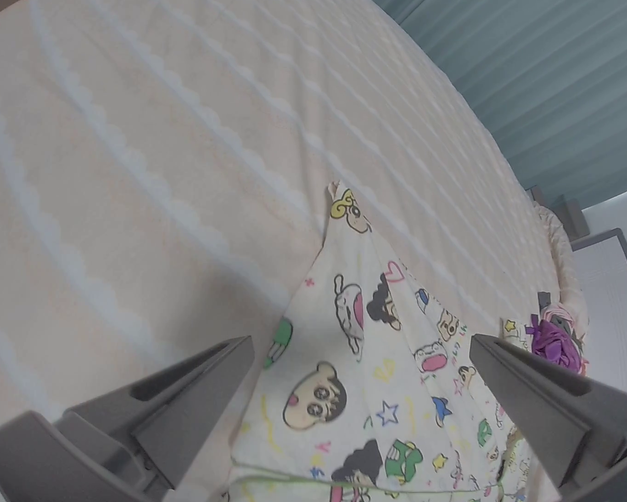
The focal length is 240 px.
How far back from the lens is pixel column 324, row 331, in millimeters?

Roughly 183 mm

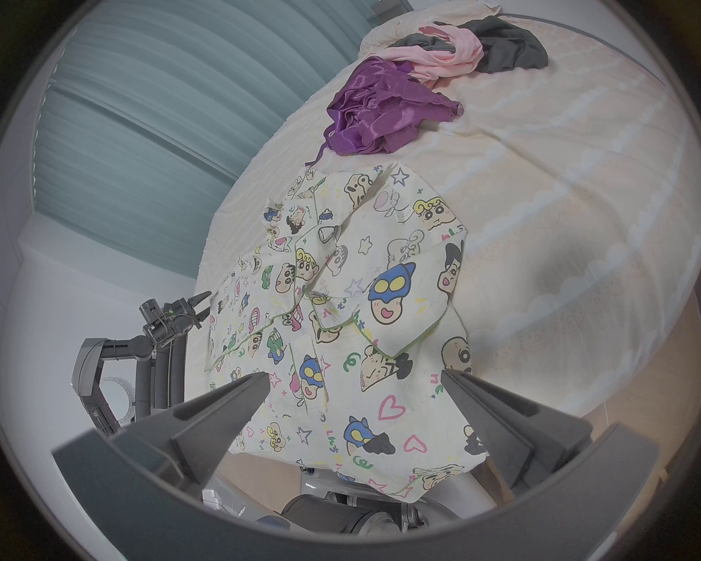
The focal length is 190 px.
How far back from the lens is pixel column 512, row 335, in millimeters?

Roughly 111 mm

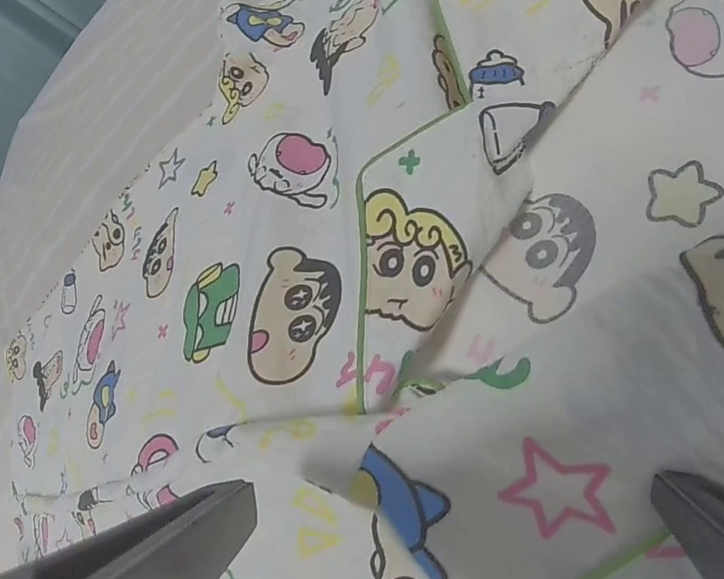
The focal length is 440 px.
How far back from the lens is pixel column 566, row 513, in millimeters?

Roughly 81 mm

